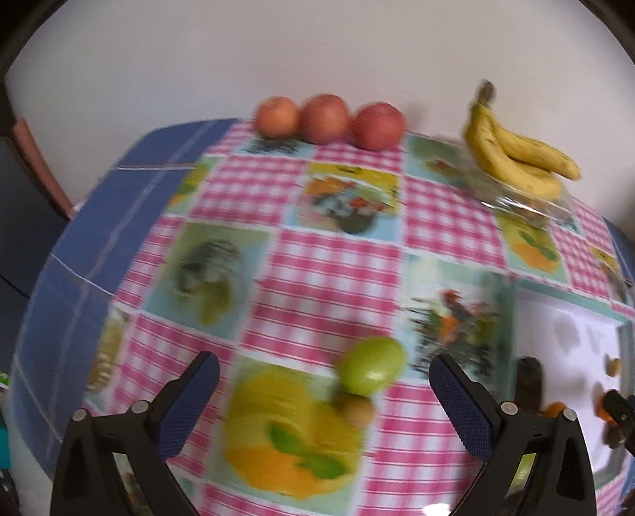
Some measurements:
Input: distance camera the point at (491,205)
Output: 26.4 centimeters
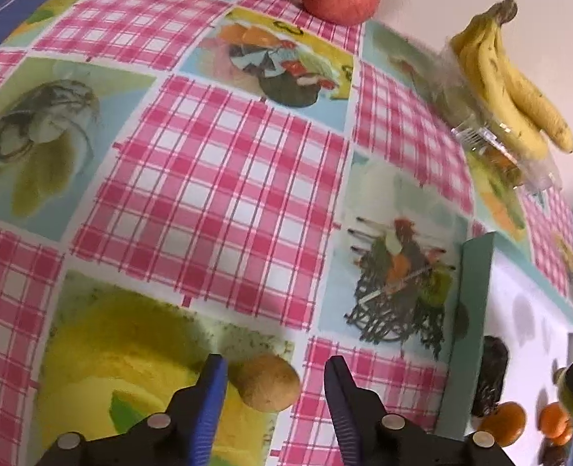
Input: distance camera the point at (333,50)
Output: 23.5 centimeters
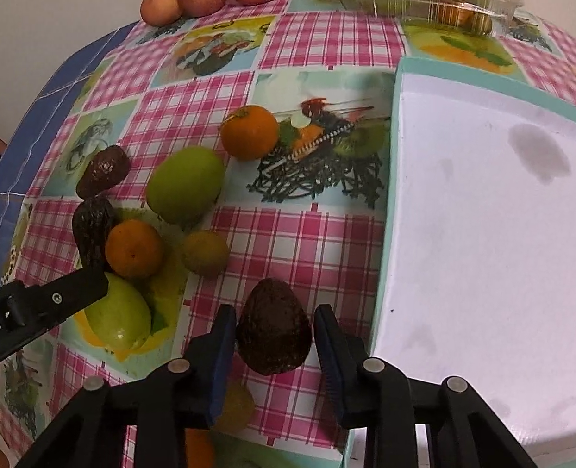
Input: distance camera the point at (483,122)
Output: 14.7 centimeters
